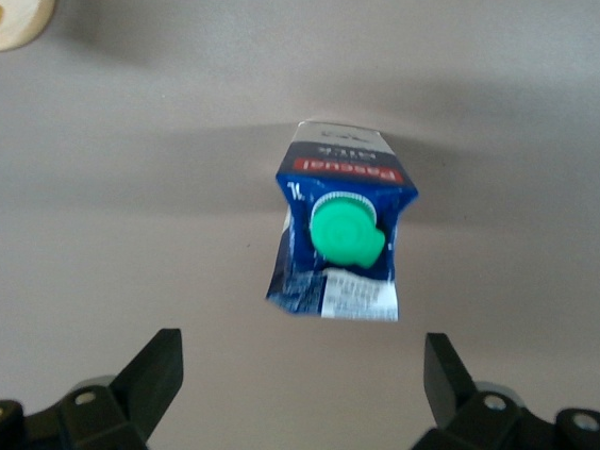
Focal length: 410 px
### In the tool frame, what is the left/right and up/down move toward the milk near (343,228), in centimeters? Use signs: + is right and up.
1.6, 4.6

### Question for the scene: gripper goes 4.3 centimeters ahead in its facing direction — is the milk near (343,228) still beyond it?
no

